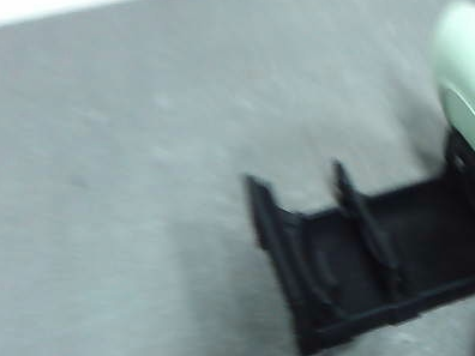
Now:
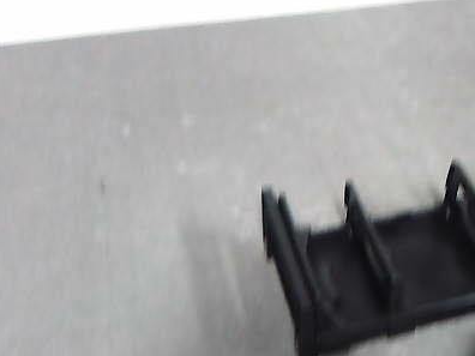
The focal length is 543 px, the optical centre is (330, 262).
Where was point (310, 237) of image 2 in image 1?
[304, 221]
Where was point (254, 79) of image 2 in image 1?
[232, 48]
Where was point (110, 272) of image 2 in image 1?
[95, 274]
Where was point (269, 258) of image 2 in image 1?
[260, 248]
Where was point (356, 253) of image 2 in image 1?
[354, 234]
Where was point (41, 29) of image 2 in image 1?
[0, 10]
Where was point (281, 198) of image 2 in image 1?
[266, 185]
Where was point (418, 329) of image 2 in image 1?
[424, 313]
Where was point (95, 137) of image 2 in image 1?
[67, 126]
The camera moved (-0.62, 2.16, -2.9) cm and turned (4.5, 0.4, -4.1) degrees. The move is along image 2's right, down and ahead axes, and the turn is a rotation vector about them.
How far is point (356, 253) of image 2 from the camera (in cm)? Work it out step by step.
Match in image 1: (354, 234)
Lens distortion: small
Corrected for the turn = (354, 234) rotated by (-4.5, -0.4, 4.1) degrees = (351, 278)
Disparity in y = 278 - 253 = 25 px
Pixels from centre = 278 - 262 = 16 px
Depth = (focal length × move down - pixels from centre × move ahead) / disparity = (543 × 2.16 - 16 × (-2.9)) / 25 = (1172.88 - (-46.4)) / 25 = 1219.28 / 25 = 48.8 cm
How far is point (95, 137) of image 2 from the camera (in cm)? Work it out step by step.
Match in image 1: (67, 126)
Lens distortion: small
Corrected for the turn = (67, 126) rotated by (-4.5, -0.4, 4.1) degrees = (76, 152)
Disparity in x = 76 - 95 = -19 px
Pixels from centre = 76 - 330 = -254 px
Depth = (focal length × move right - pixels from centre × move ahead) / disparity = (543 × (-0.62) - (-254) × (-2.9)) / (-19) = (-336.66 - 736.6) / (-19) = -1073.26 / (-19) = 56.5 cm
